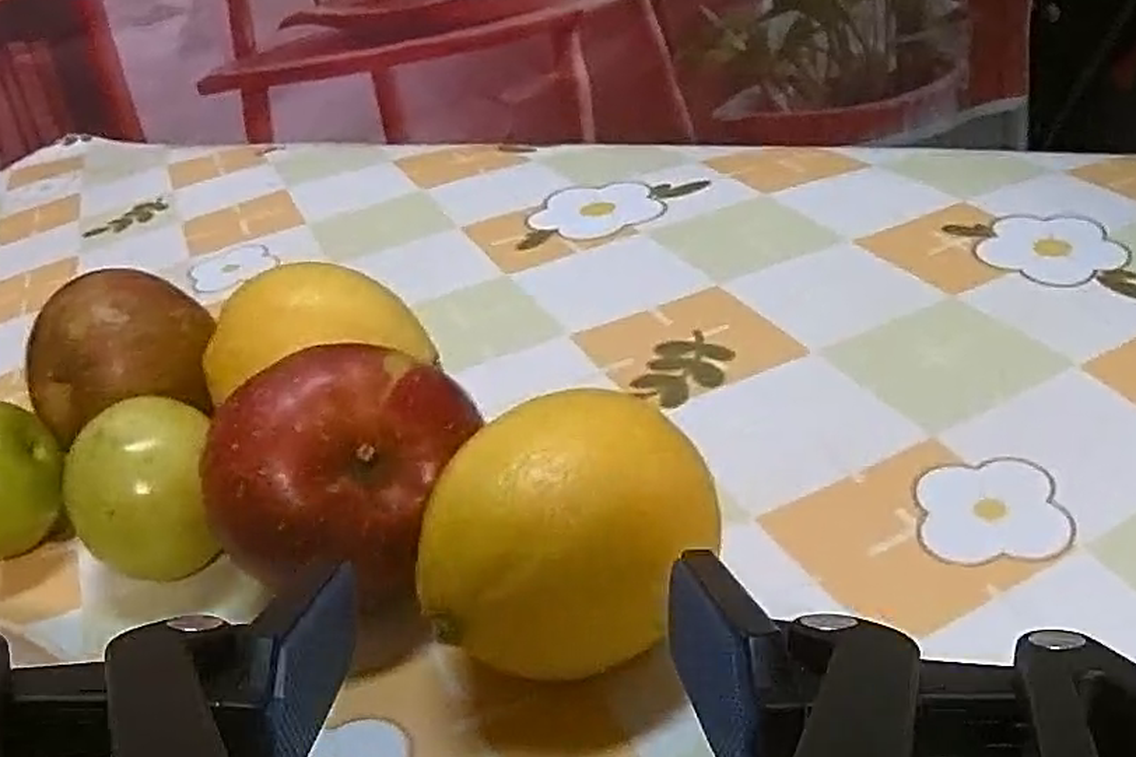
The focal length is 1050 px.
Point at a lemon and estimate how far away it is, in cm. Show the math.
Location: (557, 524)
Endpoints: (487, 664), (642, 400)
Size in pixels = √((642 − 487)² + (664 − 400)²) = 306 px
Actual size ≈ 6.0 cm
Depth = focal length × actual size / size in pixels = 1050 × 6.0 / 306 = 20.6 cm
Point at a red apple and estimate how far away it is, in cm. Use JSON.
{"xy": [323, 461], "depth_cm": 22.1}
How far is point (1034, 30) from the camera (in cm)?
121.5
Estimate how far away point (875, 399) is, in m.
0.277
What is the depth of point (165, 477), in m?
0.248
